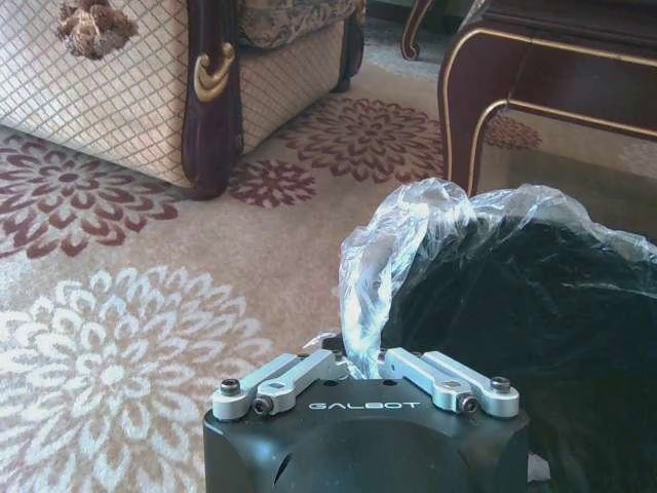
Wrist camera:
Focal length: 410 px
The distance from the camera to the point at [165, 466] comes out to 19 inches.
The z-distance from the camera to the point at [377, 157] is 45 inches.
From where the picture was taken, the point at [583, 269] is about 10 inches away.
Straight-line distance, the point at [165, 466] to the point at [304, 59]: 40 inches.
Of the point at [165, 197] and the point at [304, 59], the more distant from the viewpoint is the point at [304, 59].
